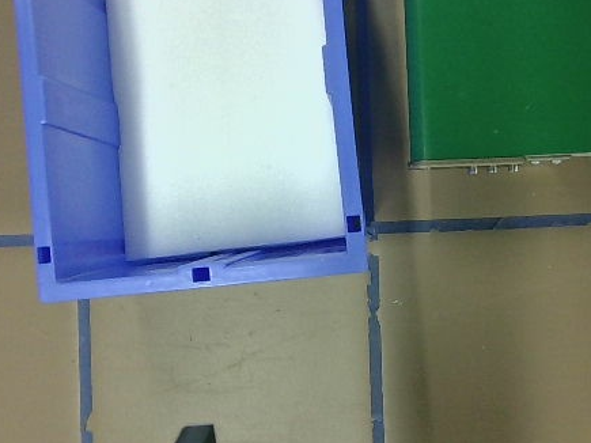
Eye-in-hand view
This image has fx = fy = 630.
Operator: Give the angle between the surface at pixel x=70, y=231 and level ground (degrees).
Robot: approximately 88 degrees
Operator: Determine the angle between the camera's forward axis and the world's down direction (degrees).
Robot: approximately 8 degrees
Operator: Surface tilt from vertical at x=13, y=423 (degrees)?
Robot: approximately 90 degrees
